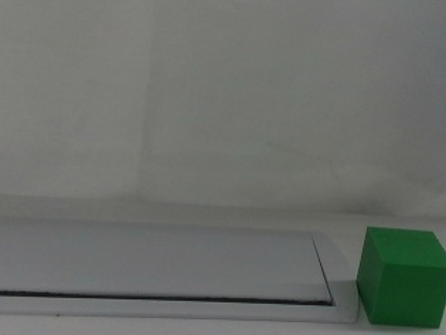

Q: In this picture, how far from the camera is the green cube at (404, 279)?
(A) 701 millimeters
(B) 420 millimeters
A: (B) 420 millimeters
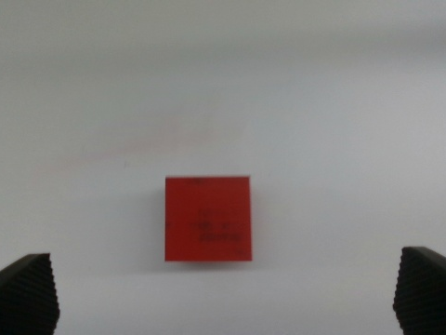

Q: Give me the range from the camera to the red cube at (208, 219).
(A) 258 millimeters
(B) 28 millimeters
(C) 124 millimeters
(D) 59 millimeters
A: (A) 258 millimeters
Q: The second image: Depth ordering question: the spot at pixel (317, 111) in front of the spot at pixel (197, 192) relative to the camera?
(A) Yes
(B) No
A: (B) No
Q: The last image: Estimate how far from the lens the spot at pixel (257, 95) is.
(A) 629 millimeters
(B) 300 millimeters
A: (B) 300 millimeters
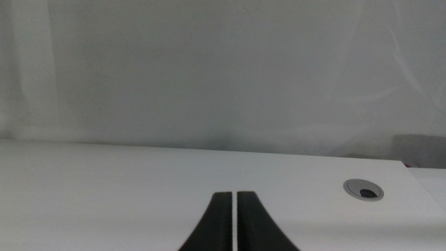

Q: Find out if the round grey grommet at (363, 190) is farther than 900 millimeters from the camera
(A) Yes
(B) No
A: (B) No
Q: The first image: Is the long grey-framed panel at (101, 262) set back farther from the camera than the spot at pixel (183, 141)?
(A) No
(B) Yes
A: (A) No
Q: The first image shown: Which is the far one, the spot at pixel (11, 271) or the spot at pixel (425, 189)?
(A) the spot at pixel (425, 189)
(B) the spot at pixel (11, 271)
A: (A) the spot at pixel (425, 189)
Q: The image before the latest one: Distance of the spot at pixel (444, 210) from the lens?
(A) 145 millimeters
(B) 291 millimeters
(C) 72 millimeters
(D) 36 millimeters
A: (B) 291 millimeters
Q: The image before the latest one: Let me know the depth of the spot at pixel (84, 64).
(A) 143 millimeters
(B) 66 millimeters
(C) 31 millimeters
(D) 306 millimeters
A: (D) 306 millimeters
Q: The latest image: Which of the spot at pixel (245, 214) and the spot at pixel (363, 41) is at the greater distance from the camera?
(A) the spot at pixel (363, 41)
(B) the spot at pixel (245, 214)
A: (A) the spot at pixel (363, 41)
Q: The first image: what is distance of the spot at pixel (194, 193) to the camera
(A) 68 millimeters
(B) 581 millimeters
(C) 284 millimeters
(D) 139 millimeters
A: (B) 581 millimeters
